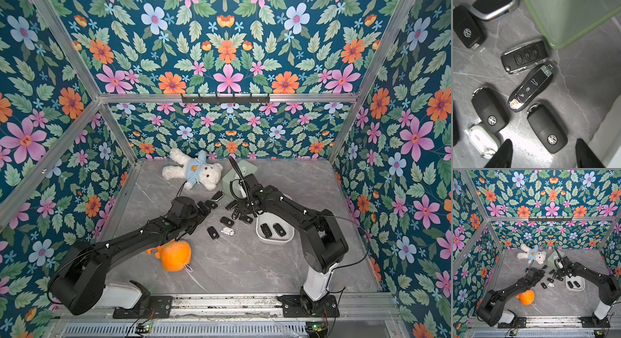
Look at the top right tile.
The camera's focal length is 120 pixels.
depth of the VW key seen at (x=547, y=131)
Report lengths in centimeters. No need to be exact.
16 centimeters
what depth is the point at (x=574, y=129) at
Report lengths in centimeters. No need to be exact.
17 centimeters
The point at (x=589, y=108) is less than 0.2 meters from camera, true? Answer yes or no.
yes
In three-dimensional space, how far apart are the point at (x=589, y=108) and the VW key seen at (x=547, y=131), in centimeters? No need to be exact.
7 centimeters
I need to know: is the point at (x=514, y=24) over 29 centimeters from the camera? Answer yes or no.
no
